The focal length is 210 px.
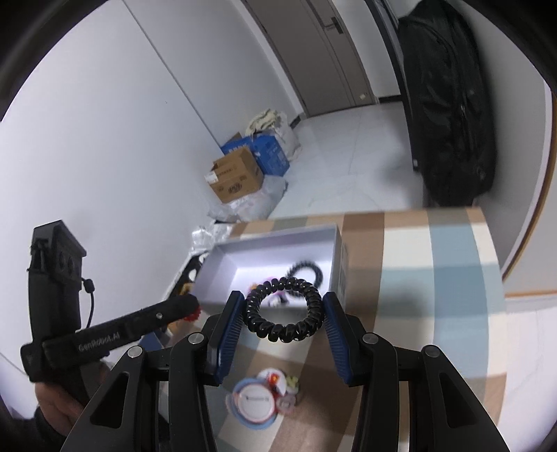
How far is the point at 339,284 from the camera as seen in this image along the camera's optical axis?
0.681 ft

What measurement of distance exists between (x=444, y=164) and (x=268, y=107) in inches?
74.93

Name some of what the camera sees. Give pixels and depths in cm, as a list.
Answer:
- box (265, 254): 29.5 cm

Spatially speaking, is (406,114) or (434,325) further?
(406,114)

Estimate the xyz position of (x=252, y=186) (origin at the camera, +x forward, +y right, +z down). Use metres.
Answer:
(1.146, -0.174, -0.302)

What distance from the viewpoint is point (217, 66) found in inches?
46.32

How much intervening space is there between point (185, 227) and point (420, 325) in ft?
3.804

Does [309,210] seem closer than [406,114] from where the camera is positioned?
No

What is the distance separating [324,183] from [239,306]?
3.814 feet

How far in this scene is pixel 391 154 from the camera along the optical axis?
109.8 centimetres

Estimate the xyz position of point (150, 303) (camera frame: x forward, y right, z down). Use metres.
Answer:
(0.894, -0.675, 0.311)

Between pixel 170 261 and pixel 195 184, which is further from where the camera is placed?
pixel 195 184

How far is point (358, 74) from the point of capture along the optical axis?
64.29 inches

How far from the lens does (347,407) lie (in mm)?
147

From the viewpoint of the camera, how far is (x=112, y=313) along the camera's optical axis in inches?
27.98

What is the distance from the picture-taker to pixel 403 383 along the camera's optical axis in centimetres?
13.6

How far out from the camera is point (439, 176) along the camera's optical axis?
1.140ft

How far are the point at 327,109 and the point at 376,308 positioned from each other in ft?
8.265
